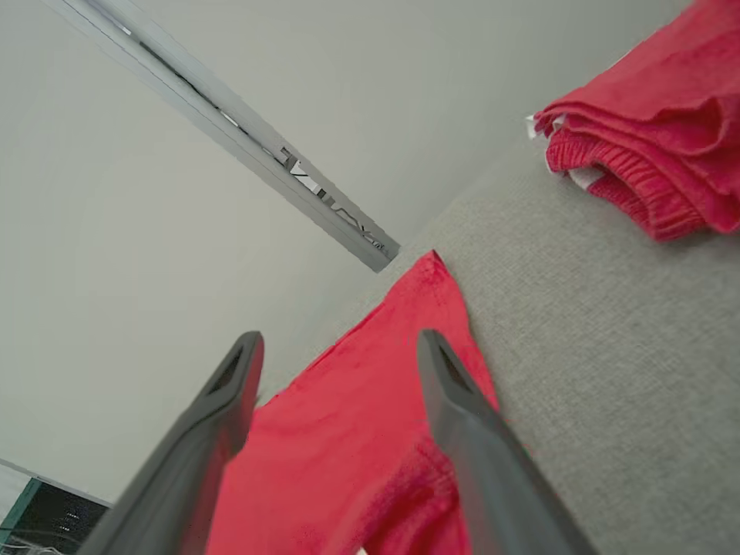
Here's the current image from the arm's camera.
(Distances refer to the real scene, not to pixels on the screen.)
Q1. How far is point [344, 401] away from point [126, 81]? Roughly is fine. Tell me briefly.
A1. Just about 57 centimeters.

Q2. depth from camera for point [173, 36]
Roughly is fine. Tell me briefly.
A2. About 52 centimeters.

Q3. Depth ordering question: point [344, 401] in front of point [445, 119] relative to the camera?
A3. yes

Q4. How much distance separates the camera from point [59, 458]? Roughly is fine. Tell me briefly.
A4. Roughly 82 centimeters from the viewpoint.

